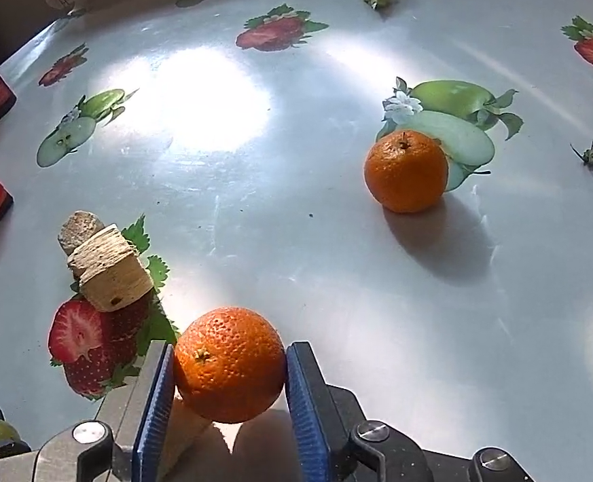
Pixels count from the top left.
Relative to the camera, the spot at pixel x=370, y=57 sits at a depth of 0.258 metres.
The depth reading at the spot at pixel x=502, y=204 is 0.171 metres.
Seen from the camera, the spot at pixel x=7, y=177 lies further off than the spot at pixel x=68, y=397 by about 0.127 metres.
